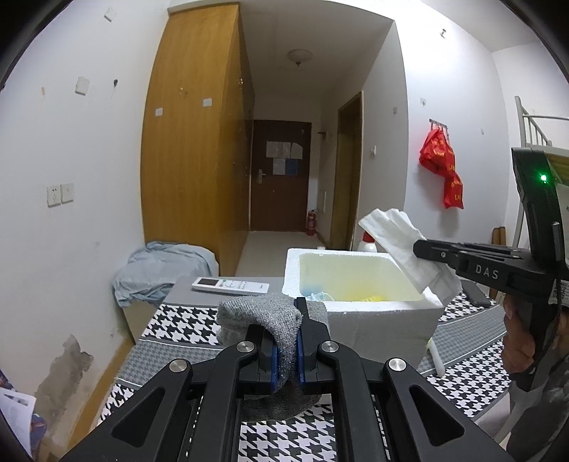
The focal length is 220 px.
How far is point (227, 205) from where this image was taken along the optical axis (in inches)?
69.80

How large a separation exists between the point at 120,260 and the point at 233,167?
1.32m

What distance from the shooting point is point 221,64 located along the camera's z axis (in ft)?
3.46

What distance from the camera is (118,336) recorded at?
952 millimetres

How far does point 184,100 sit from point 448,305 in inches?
68.36

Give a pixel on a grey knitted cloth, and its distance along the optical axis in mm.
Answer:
(263, 316), 90 mm

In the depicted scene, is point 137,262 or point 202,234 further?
point 202,234

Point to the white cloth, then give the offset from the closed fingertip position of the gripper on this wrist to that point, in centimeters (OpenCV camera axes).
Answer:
[398, 235], offset (12.3, -4.8, 8.7)

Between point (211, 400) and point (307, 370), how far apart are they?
34 mm

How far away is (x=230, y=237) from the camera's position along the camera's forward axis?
1.96 m

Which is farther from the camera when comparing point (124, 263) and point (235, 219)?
point (235, 219)

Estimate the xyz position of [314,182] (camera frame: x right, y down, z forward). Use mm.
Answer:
(517, -1195, 3877)

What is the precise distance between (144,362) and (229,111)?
1735 millimetres

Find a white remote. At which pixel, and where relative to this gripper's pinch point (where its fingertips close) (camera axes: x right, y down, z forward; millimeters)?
(229,285), offset (-138, 59, 388)

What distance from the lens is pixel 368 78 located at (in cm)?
160.1

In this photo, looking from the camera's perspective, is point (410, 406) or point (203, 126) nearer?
point (410, 406)

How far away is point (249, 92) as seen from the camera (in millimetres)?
2524

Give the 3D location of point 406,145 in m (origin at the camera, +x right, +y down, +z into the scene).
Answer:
(0.851, -0.723, 1.259)

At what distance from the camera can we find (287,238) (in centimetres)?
370.6

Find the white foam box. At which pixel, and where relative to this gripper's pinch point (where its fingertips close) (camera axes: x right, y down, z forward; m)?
(370,316), offset (0.078, 0.029, 0.054)

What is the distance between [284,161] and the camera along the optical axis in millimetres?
3726
